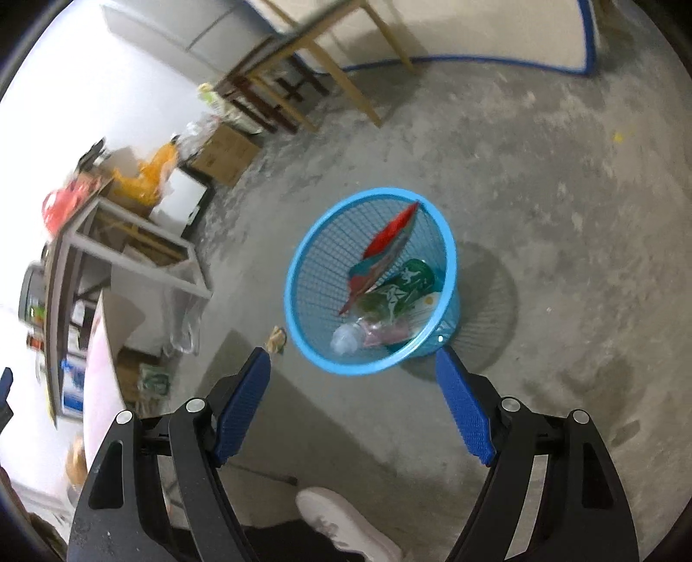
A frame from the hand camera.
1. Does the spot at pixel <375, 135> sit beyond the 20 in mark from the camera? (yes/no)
Yes
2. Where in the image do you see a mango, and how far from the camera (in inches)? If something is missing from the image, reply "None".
None
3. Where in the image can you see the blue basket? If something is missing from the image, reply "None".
<303, 260>
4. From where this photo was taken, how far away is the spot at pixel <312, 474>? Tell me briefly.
Looks like 19.3 in.
